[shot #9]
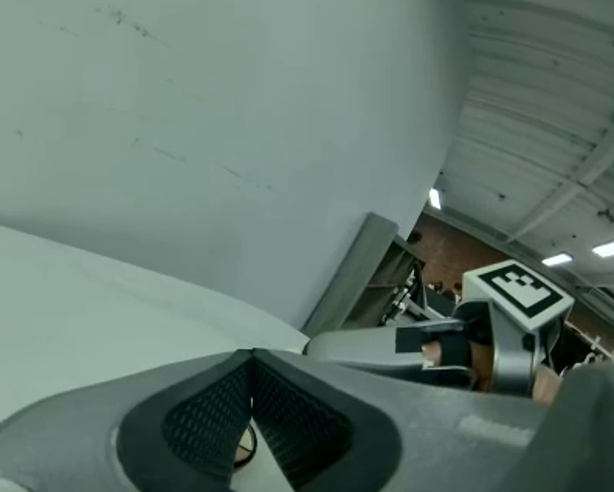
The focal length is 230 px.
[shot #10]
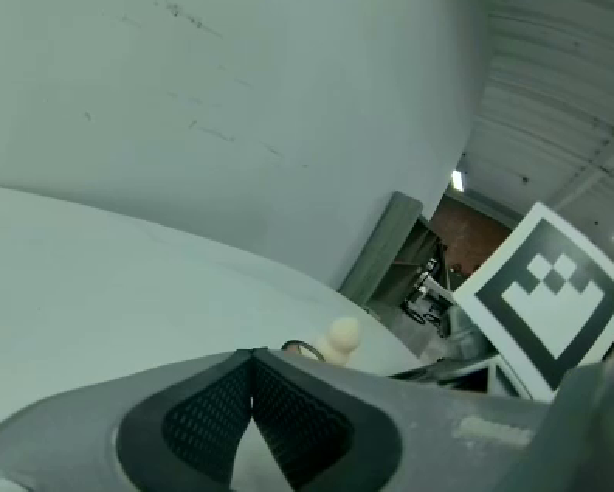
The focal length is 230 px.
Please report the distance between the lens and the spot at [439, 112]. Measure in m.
1.017 m.
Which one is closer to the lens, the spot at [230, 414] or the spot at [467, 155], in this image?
The spot at [230, 414].
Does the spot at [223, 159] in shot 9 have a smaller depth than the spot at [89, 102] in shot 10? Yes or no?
No.
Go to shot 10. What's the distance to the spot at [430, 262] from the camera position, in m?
1.656 m.
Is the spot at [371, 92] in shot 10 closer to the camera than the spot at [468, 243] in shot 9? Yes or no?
Yes.
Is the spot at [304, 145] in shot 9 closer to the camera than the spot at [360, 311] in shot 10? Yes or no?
No.
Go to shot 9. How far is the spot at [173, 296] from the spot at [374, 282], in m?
1.004 m.
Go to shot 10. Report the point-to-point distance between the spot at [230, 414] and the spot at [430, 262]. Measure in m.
1.824 m.
